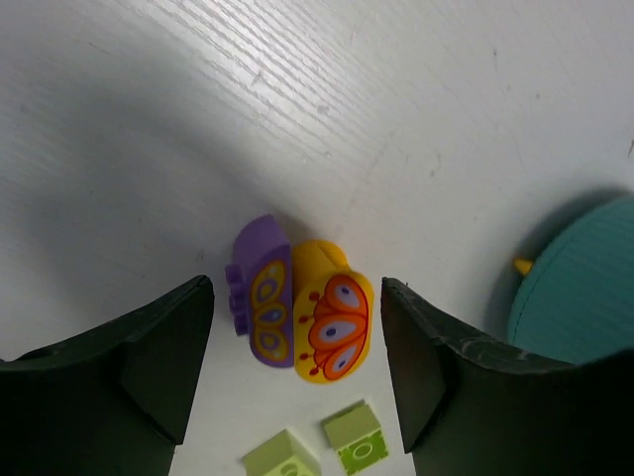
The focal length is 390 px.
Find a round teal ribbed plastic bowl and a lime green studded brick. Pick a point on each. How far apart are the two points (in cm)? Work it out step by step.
Round teal ribbed plastic bowl: at (573, 304), depth ≈ 19.8 cm
Lime green studded brick: at (353, 430), depth ≈ 23.5 cm
Offset in the image plane ≈ 13.7 cm
Depth offset = 23.5 - 19.8 = 3.7 cm
Total distance = √(offset in the image plane² + depth offset²) = √(13.7² + 3.7²) = 14.2 cm
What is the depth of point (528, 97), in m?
0.196
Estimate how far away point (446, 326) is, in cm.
9.4
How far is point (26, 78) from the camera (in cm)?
13.0
